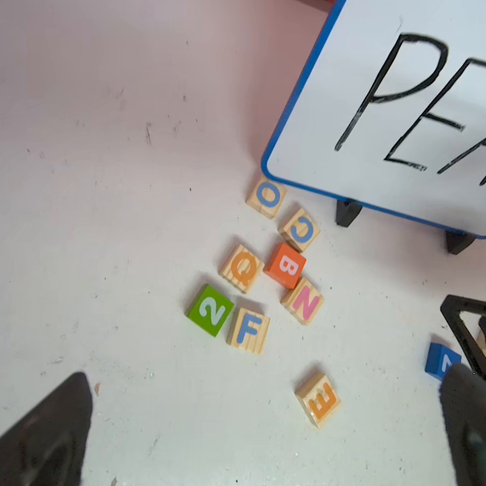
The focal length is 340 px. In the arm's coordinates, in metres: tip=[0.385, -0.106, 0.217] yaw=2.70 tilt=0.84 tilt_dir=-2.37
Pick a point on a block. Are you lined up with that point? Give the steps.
Block: at (209, 310)
Where the gripper would land if it went straight down: (164, 341)
Offset right in the image ≈ 0.033 m
Offset up in the image ≈ 0.023 m
Image right, in the arm's axes = (cos(yaw), sin(yaw)) = (cos(2.70), sin(2.70)) = (-0.904, 0.427)
Image up, in the arm's axes = (-sin(yaw), cos(yaw)) = (-0.427, -0.904)
Move = offset right * image right + offset up * image up = 0.033 * (-0.904, 0.427) + 0.023 * (-0.427, -0.904) = (-0.040, -0.007) m
New position = tip + move = (0.385, -0.106) + (-0.040, -0.007) = (0.345, -0.113) m
Length of the move = sqrt((-0.040)^2 + (-0.007)^2) = 0.041 m
Lined up (within 0.02 m)? 0.041 >= 0.02, so no
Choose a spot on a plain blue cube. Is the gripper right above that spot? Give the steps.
Plain blue cube: at (437, 360)
Where the gripper would land if it went straight down: (164, 341)
Offset right in the image ≈ 0.275 m
Offset up in the image ≈ -0.023 m
Image right, in the arm's axes = (cos(yaw), sin(yaw)) = (cos(2.70), sin(2.70)) = (-0.904, 0.427)
Image up, in the arm's axes = (-sin(yaw), cos(yaw)) = (-0.427, -0.904)
Move = offset right * image right + offset up * image up = 0.275 * (-0.904, 0.427) + (-0.023) * (-0.427, -0.904) = (-0.239, 0.138) m
New position = tip + move = (0.385, -0.106) + (-0.239, 0.138) = (0.146, 0.032) m
Length of the move = sqrt((-0.239)^2 + 0.138^2) = 0.276 m
Lined up (within 0.02 m)? 0.276 >= 0.02, so no
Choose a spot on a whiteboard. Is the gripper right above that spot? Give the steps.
Whiteboard: at (477, 82)
Where the gripper would land if it went straight down: (164, 341)
Offset right in the image ≈ 0.202 m
Offset up in the image ≈ 0.178 m
Image right, in the arm's axes = (cos(yaw), sin(yaw)) = (cos(2.70), sin(2.70)) = (-0.904, 0.427)
Image up, in the arm's axes = (-sin(yaw), cos(yaw)) = (-0.427, -0.904)
Move = offset right * image right + offset up * image up = 0.202 * (-0.904, 0.427) + 0.178 * (-0.427, -0.904) = (-0.259, -0.075) m
New position = tip + move = (0.385, -0.106) + (-0.259, -0.075) = (0.126, -0.181) m
Length of the move = sqrt((-0.259)^2 + (-0.075)^2) = 0.270 m
Lined up (within 0.02 m)? 0.270 >= 0.02, so no
